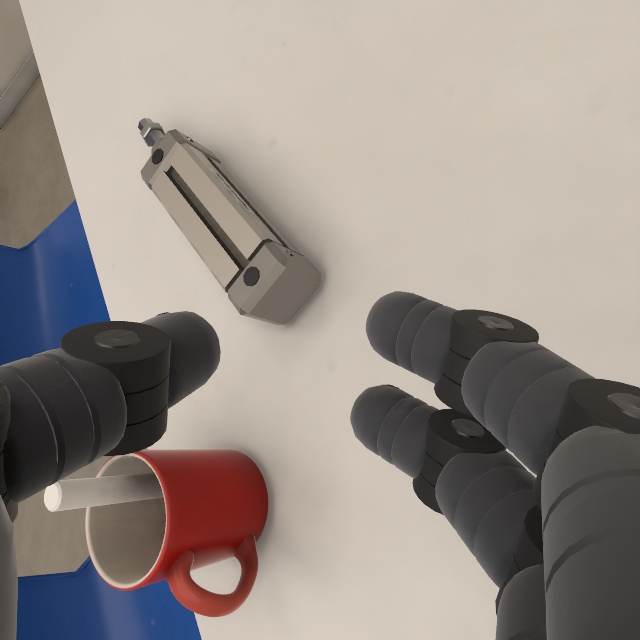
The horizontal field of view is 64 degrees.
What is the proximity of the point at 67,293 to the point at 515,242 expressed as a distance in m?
0.997

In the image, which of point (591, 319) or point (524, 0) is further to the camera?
point (524, 0)

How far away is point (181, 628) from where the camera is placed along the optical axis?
0.756m

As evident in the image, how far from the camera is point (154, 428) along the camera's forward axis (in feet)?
0.406

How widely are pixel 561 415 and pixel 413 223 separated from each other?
0.877 feet

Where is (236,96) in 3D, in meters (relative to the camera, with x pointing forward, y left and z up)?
(0.470, 0.076, 0.204)

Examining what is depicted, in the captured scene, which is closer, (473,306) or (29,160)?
(473,306)

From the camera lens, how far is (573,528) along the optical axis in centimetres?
6.7

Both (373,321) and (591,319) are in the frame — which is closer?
(373,321)

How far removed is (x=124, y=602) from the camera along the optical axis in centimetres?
80.5

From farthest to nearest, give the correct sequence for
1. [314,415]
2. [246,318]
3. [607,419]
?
[246,318]
[314,415]
[607,419]

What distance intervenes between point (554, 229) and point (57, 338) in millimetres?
1002

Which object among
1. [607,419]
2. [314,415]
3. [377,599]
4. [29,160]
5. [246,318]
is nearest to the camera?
[607,419]

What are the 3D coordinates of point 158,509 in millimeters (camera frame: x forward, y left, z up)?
(375, 117, -138)

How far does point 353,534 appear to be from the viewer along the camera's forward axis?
13.06 inches

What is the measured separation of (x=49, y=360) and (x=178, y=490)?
0.221 m

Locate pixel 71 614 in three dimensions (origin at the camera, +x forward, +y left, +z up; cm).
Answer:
(78.1, 37.6, -44.6)

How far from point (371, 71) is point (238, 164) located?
0.137 metres

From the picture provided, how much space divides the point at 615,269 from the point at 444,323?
19.6cm

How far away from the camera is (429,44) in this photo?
0.367 metres

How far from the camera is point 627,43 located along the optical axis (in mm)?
294

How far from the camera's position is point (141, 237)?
1.674 ft

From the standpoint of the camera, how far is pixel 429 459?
13.7 centimetres
